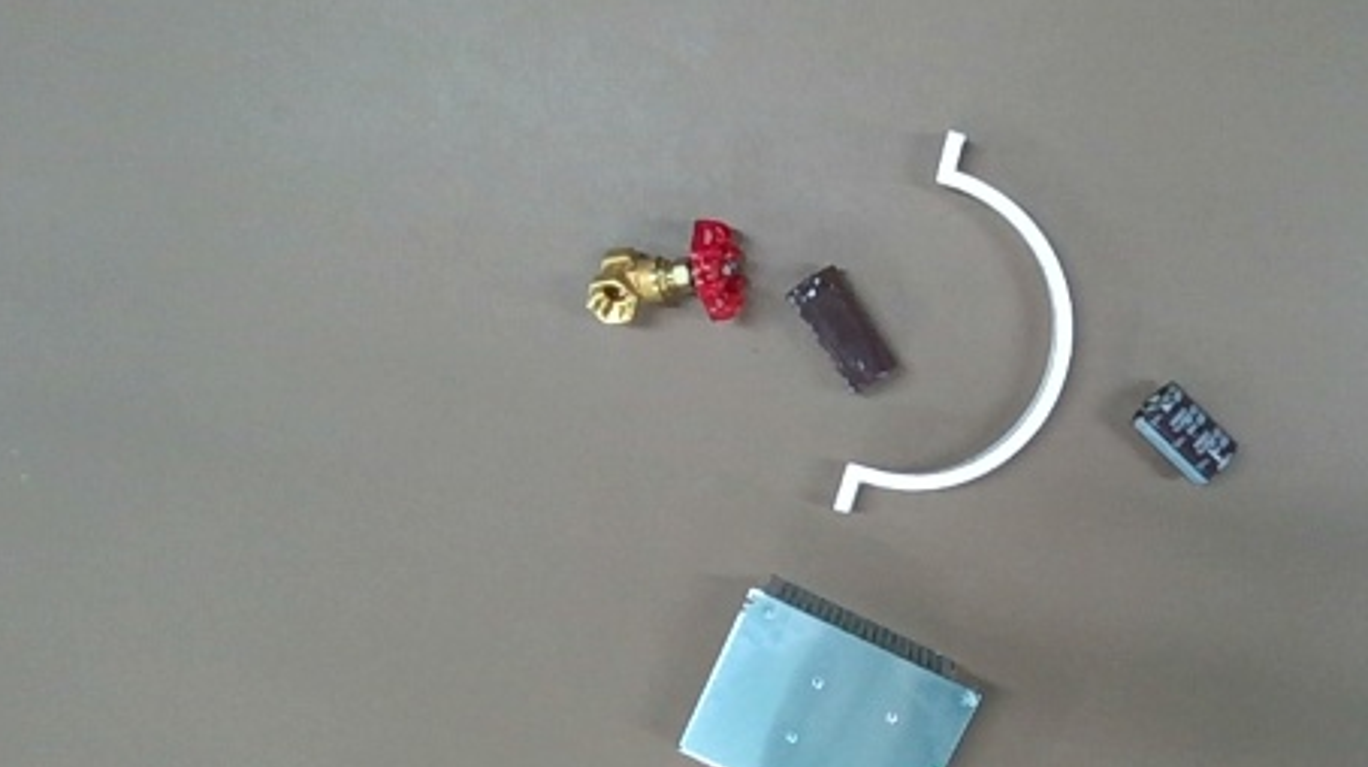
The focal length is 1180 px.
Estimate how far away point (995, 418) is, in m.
0.613
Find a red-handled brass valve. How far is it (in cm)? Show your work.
Location: (632, 279)
Opposite edges: (595, 276), (742, 268)
Size in the image = sqrt((742 - 595)^2 + (276 - 268)^2) = 147 px
Real size: about 7.6 cm
Distance from the camera = focal length * real size / size in the image = 1180 * 7.6 / 147 = 61.0 cm
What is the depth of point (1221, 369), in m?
0.601
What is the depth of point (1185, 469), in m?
0.584
